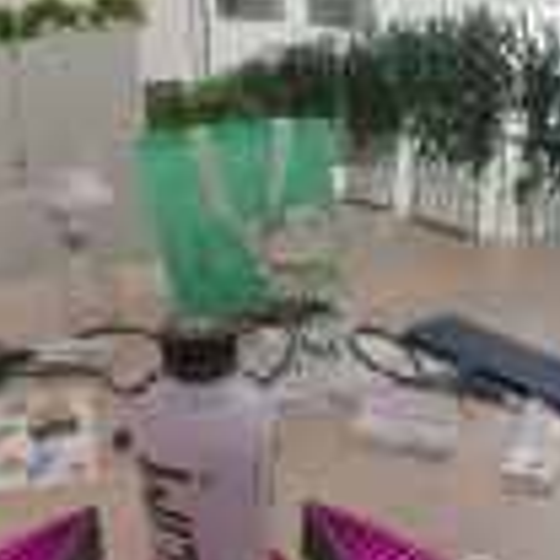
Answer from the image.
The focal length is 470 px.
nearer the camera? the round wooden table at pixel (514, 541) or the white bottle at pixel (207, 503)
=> the white bottle
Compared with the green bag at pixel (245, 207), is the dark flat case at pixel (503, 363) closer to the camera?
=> yes
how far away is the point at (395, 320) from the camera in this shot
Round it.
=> 66cm
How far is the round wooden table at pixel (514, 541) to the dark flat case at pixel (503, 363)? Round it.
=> 26cm
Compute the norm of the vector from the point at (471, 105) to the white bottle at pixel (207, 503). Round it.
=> 303cm
